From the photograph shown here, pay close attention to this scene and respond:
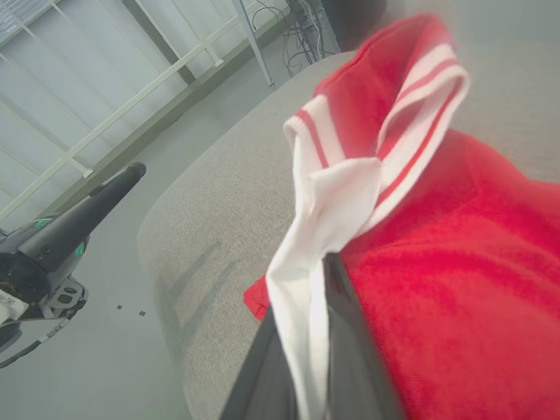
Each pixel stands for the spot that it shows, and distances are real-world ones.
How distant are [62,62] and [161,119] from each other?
43.1 cm

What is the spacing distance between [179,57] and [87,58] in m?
0.38

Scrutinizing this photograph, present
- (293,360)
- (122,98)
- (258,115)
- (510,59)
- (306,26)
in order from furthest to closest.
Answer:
(122,98) > (306,26) > (258,115) > (510,59) > (293,360)

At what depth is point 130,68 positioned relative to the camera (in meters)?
1.36

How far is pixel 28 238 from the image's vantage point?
7.17 inches

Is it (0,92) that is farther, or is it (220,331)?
(0,92)

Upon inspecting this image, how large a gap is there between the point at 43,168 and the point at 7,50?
1.611 ft

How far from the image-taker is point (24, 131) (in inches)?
51.38

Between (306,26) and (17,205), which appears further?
(17,205)

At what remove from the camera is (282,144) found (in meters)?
0.36

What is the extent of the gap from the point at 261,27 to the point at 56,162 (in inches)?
45.89

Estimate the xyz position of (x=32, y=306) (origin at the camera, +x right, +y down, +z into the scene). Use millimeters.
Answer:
(-153, 60, 189)

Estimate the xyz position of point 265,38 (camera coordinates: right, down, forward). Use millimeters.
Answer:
(-68, -847, 1416)

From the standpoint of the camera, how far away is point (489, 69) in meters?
0.28

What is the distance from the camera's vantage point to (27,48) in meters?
1.20

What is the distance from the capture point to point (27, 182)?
1391 millimetres

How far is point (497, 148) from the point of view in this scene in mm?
198

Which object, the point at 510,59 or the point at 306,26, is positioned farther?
the point at 306,26

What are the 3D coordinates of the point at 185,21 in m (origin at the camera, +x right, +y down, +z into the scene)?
(-0.435, -0.874, 1.360)

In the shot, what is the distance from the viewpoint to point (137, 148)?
1.47 meters

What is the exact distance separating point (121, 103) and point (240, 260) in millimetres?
1448

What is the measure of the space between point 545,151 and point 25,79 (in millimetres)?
1688

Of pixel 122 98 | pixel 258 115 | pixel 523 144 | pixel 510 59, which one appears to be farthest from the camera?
pixel 122 98
